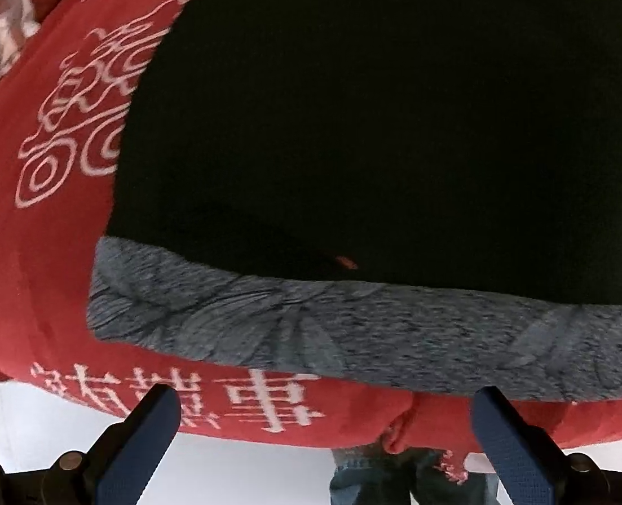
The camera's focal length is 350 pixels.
Question: Depth estimate for the surface at (197, 93), please.
Answer: 17 centimeters

Question: Depth-wise, how much farther is the surface at (456, 437) than the surface at (172, 251)?
Answer: 3 centimeters

Question: Is the surface at (259, 61) set back farther from the camera than the surface at (485, 487)?
Answer: No

Question: What depth does the camera see the surface at (180, 99) at?
Answer: 17 centimeters

Question: For the log: distance between the surface at (259, 61) and the surface at (197, 93)?
Answer: 4 centimeters

Question: From the camera, how far is the surface at (307, 288)?
Answer: 16 centimeters

